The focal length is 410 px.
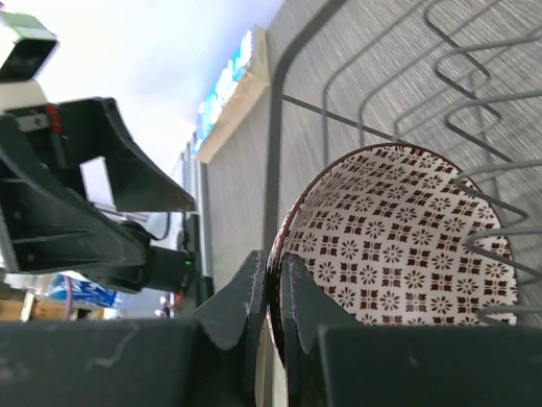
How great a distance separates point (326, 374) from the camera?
0.129 ft

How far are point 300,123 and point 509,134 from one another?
0.831ft

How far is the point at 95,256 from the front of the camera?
273 millimetres

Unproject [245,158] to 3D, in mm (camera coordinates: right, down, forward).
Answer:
(-35, -62, 566)

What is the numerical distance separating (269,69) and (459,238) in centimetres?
45.5

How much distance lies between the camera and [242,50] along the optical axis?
0.629m

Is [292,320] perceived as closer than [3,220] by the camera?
Yes

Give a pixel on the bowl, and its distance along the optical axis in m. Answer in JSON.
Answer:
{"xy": [397, 237], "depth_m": 0.191}

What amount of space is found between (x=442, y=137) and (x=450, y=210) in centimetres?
11.8

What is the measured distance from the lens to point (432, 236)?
18.9cm

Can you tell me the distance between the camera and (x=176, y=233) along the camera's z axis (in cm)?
71.3

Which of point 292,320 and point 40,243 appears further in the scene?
point 40,243

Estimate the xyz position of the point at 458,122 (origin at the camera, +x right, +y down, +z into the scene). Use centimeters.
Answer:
(12.7, -5.5, 27.4)

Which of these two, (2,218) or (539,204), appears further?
(2,218)

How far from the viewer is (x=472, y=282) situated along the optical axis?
18.5 cm

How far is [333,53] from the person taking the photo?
0.442 m

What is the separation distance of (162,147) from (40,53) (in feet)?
1.816

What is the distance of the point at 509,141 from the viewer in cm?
23.7
